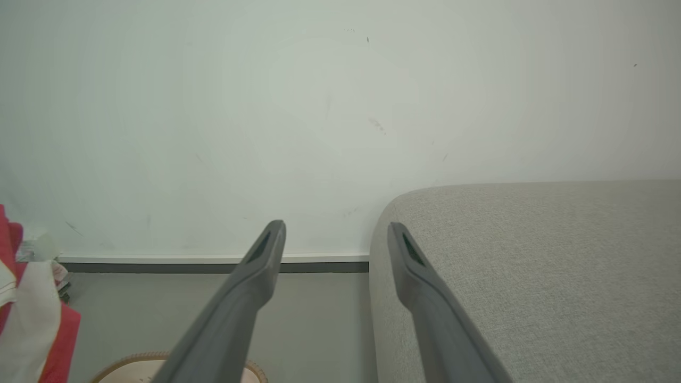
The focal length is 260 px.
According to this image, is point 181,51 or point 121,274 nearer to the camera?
point 181,51

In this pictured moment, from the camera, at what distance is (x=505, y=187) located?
438mm

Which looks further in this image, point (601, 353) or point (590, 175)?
point (590, 175)

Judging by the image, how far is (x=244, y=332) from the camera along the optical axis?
0.239ft

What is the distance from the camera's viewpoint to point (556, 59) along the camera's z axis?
485mm

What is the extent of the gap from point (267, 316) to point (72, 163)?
638 millimetres

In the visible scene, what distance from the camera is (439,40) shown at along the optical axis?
1.585 ft

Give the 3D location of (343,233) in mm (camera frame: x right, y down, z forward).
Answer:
(10, 56, 714)

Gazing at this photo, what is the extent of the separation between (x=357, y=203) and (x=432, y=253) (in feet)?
1.151

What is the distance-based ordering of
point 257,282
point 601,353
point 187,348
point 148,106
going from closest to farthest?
1. point 187,348
2. point 257,282
3. point 601,353
4. point 148,106

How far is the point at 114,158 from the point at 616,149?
3.950 ft

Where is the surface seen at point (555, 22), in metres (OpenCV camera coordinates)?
(0.403, -0.357, 0.455)

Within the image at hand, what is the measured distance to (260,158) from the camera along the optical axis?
61.6 cm

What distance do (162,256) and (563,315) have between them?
3.020 ft

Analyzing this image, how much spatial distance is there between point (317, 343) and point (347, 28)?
0.654 m

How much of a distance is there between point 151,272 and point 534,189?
101.3cm

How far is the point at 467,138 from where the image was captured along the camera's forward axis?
573 mm

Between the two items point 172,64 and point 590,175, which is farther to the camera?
point 590,175

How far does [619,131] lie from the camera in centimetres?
54.5

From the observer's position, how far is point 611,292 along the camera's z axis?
0.746 ft

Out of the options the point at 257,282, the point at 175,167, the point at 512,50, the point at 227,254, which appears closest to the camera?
the point at 257,282

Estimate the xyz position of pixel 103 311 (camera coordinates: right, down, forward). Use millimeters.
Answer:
(-641, 269, 679)

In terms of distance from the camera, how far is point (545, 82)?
19.96 inches
